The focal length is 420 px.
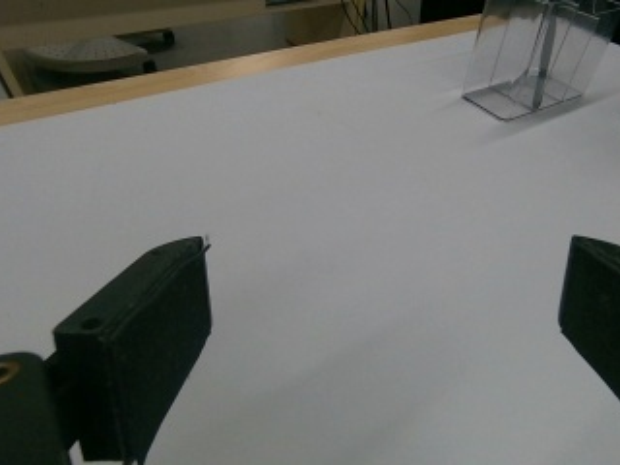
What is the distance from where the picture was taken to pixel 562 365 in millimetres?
199

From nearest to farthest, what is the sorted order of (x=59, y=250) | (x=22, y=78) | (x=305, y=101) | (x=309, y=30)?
(x=59, y=250), (x=305, y=101), (x=22, y=78), (x=309, y=30)

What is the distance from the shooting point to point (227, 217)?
0.277 m

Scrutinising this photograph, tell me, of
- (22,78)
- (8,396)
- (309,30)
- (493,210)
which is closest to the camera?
(8,396)

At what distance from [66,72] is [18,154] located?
173.7 centimetres

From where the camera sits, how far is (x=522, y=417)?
0.181 meters

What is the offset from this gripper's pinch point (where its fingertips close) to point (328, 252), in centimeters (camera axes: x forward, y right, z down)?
(14.3, -0.7, 0.5)

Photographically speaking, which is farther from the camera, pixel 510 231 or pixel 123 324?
pixel 510 231

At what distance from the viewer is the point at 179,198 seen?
0.292 m

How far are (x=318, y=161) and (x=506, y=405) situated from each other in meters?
0.209

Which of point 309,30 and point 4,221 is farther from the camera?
point 309,30

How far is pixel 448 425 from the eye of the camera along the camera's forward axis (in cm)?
18.0

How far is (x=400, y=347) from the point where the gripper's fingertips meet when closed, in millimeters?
111

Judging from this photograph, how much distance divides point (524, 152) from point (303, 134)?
7.24 inches

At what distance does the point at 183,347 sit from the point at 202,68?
0.458 metres

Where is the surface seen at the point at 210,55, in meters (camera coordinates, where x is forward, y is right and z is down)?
(1.970, -0.455, -0.817)

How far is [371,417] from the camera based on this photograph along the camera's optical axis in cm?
18.3

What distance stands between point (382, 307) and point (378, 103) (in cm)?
23.4

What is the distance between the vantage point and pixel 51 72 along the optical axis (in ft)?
5.779

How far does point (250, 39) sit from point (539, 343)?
2.213m

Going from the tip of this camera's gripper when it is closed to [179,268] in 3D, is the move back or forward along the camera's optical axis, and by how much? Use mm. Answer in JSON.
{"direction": "back", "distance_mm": 28}

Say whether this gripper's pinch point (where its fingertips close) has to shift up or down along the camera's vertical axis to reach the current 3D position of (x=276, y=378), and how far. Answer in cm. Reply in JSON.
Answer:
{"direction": "down", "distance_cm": 6.1}

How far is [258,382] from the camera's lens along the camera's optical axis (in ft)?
0.642

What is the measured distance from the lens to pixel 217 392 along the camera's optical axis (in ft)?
0.634

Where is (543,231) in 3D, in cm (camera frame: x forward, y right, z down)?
(26.7, 15.5, -0.1)

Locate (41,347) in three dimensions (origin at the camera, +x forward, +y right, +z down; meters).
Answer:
(0.210, -0.128, 0.055)

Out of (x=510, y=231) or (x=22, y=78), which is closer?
(x=510, y=231)
